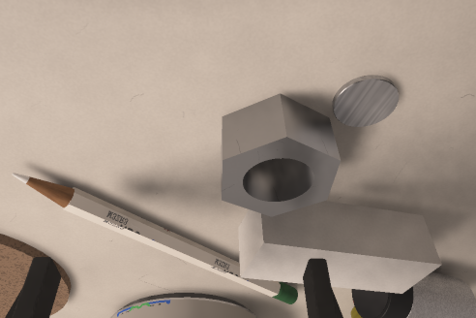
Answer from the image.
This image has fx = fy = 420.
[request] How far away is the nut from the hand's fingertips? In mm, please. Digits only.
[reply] 50
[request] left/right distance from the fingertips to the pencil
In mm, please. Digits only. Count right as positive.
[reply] -15
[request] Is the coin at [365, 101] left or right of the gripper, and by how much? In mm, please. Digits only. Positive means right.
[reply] 53
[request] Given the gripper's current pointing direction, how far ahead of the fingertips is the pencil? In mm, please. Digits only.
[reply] 24
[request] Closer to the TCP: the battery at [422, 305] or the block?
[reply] block
